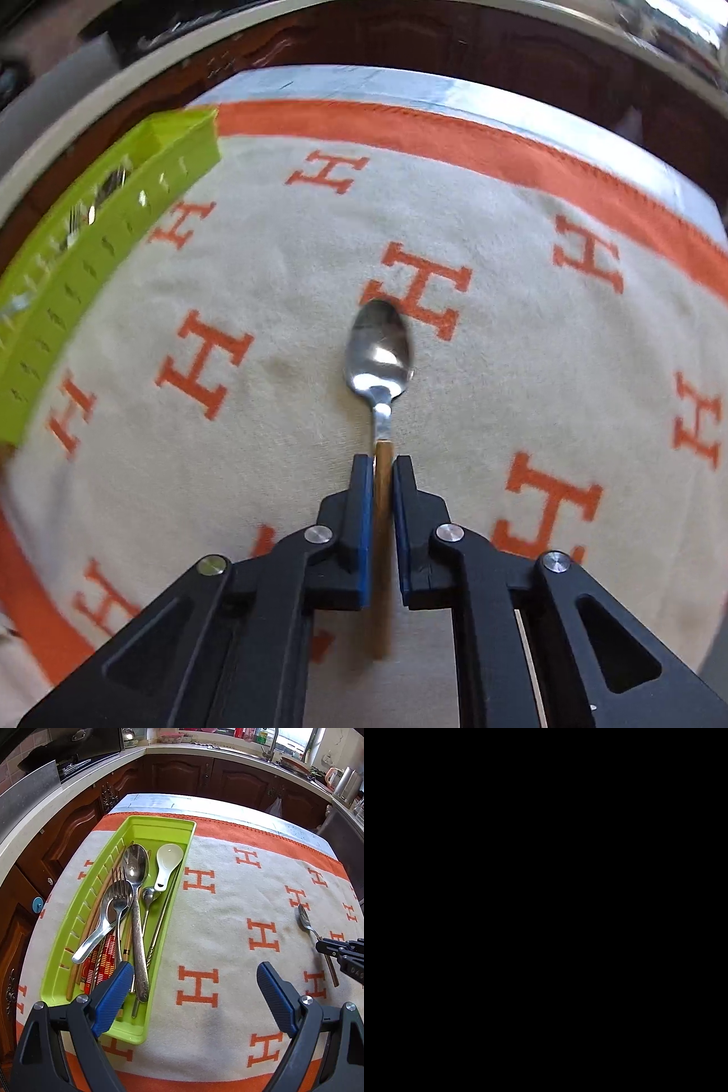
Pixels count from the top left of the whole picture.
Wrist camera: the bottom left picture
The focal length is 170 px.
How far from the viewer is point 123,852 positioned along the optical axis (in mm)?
262

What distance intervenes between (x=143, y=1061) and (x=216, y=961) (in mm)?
149

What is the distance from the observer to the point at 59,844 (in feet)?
1.115

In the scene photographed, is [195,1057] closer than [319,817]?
Yes

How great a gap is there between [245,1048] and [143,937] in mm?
184

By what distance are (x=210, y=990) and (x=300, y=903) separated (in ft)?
0.699

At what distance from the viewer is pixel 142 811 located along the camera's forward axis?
0.352 m

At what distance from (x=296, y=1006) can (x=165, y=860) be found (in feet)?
0.787

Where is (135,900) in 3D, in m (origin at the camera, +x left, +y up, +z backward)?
(0.058, 0.012, -0.211)

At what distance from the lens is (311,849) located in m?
0.339

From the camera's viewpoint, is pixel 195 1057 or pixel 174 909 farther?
pixel 174 909

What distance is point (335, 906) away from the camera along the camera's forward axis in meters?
0.251

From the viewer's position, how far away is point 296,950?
205 mm

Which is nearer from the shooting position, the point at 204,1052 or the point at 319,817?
the point at 204,1052

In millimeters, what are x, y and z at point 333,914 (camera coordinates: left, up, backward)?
(-300, -5, -242)

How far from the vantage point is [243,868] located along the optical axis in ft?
0.899

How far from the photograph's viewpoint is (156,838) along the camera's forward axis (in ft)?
0.954
